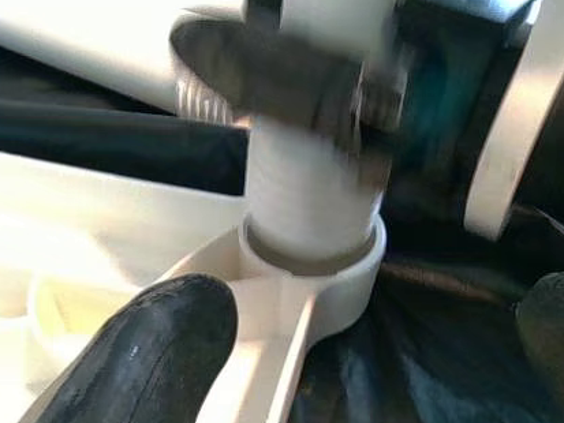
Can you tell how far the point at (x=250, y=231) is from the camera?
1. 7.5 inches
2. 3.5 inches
1. 7.5 inches
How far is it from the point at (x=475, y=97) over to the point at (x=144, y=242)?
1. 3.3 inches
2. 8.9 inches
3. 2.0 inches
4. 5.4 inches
4. 5.4 inches
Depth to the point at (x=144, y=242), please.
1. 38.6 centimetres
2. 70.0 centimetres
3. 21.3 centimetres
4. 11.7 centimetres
3. 21.3 centimetres
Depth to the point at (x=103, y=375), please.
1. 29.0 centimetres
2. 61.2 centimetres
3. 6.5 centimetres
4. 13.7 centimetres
3. 6.5 centimetres
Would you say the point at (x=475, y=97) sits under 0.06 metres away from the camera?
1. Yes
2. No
2. No
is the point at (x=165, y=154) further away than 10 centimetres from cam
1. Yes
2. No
1. Yes
